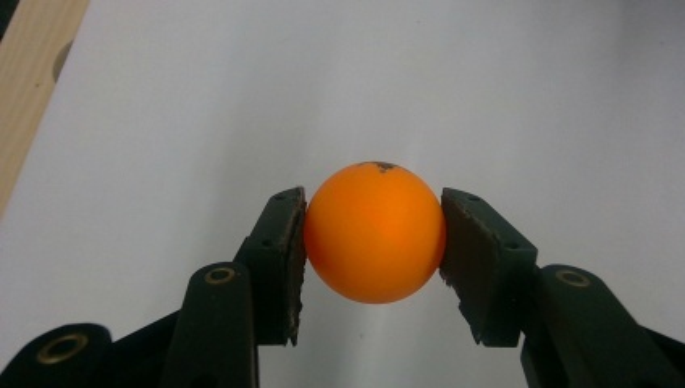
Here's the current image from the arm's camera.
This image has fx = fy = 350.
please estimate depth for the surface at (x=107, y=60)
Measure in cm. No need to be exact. About 26 cm
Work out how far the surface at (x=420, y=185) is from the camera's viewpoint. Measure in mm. About 86 mm
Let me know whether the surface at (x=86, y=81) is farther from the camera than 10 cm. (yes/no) Yes
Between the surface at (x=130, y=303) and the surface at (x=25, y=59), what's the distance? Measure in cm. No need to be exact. About 24 cm
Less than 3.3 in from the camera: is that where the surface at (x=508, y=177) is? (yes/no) No
